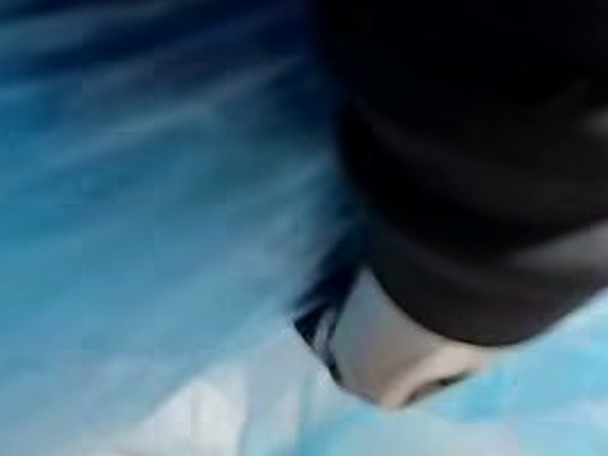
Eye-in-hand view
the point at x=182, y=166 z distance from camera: 7.2 centimetres
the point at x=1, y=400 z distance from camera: 7.3 centimetres
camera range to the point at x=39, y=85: 6.5 centimetres
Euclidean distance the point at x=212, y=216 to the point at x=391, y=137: 2.6 centimetres
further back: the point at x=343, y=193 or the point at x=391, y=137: The point at x=343, y=193
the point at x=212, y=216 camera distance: 7.5 centimetres
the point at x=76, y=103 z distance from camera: 6.7 centimetres
